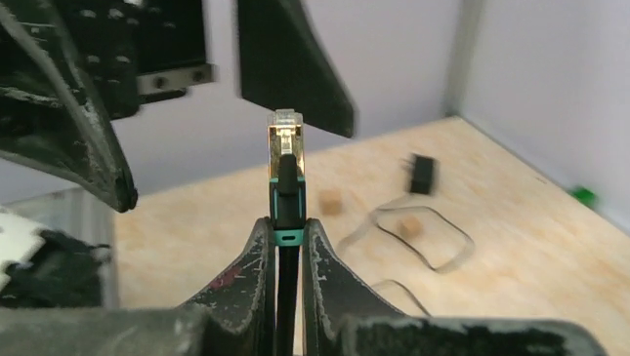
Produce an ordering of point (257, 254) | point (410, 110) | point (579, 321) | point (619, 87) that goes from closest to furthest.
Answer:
point (257, 254) < point (579, 321) < point (619, 87) < point (410, 110)

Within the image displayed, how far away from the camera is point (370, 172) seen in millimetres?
753

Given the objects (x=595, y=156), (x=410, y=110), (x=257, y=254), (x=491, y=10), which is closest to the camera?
(x=257, y=254)

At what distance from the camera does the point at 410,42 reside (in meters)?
0.822

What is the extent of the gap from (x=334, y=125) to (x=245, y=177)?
0.593 meters

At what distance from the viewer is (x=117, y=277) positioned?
22.34 inches

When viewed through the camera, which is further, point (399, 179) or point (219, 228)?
point (399, 179)

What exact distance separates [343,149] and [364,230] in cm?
21.6

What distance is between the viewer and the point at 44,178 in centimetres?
68.3

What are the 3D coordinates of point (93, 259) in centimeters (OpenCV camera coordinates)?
(-23.1, 8.5, 43.3)

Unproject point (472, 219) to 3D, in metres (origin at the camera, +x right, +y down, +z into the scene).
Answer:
(0.242, 0.064, 0.657)

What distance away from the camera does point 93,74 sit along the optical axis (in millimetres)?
162

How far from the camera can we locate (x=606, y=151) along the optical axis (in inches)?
26.05

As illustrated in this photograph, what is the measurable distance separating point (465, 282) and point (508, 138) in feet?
1.280

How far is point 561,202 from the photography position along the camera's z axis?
0.686 metres

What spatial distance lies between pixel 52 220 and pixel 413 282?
554 mm

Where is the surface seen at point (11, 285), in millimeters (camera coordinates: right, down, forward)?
(-275, 97, 373)

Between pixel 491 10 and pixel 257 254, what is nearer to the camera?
pixel 257 254

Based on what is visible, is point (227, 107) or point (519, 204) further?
point (227, 107)

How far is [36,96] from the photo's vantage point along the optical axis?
4.94 inches

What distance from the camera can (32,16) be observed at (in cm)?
11.2

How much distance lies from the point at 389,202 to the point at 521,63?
1.177ft

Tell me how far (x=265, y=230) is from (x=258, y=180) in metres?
0.611
